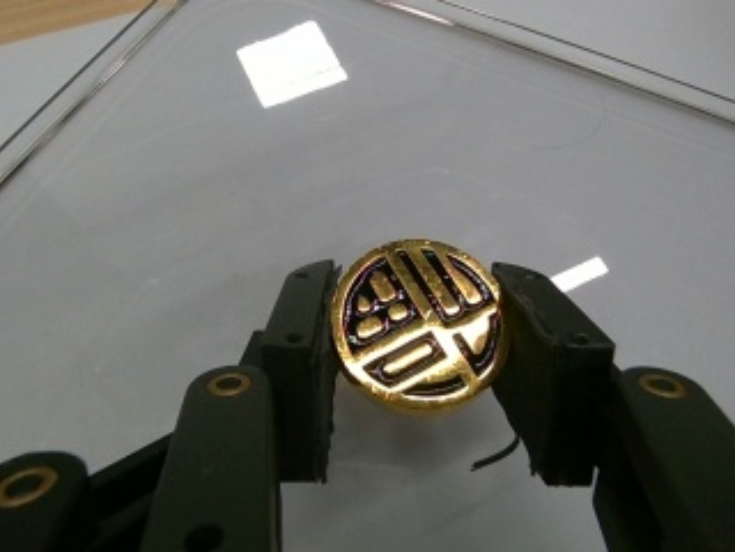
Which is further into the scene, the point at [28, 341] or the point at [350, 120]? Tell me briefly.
The point at [350, 120] is more distant.
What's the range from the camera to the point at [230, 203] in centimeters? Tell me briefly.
About 14.3 cm from the camera.
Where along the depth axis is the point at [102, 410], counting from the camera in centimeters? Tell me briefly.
The depth is 11.7 cm.
